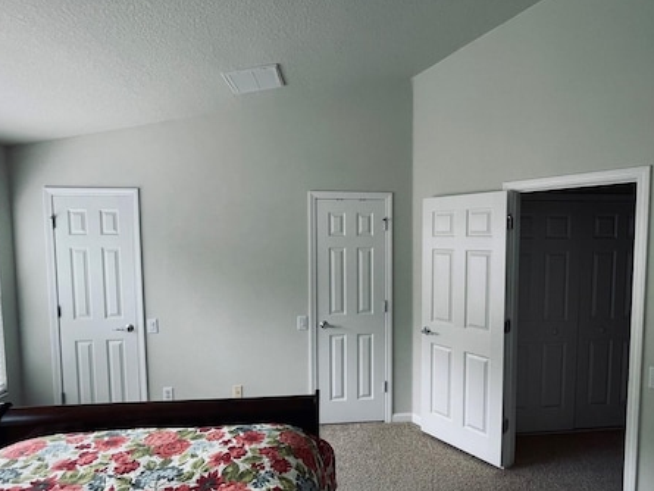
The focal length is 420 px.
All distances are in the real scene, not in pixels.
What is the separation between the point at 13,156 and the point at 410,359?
376 centimetres

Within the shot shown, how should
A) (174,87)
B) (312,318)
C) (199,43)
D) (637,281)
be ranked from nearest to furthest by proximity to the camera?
1. (637,281)
2. (199,43)
3. (174,87)
4. (312,318)

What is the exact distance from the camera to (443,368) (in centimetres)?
330

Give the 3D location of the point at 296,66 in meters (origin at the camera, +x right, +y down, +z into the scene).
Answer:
(-0.19, -1.26, 3.11)

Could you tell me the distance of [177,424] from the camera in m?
2.33

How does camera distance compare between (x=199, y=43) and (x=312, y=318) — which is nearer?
(x=199, y=43)

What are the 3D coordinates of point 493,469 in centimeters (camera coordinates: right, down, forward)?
(121, 163, 287)

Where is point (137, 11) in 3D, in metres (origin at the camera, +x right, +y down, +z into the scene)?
(-0.88, -1.11, 2.19)

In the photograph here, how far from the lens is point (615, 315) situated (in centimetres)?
335

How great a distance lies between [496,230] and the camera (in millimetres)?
2873

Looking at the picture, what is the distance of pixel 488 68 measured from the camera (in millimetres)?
3013

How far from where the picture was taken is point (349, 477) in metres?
2.91

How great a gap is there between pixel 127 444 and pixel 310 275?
6.66 ft

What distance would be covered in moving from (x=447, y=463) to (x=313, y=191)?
2453mm

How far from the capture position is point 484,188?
3053 mm

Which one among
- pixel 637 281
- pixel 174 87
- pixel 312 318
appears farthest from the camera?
pixel 312 318

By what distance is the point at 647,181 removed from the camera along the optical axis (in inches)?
80.3

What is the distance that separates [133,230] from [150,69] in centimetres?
148

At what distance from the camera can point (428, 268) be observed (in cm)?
342

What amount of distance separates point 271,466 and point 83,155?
10.6 ft

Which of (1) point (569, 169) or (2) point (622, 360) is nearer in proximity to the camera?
(1) point (569, 169)

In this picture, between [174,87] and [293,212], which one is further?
[293,212]

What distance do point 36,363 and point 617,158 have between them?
15.3 feet
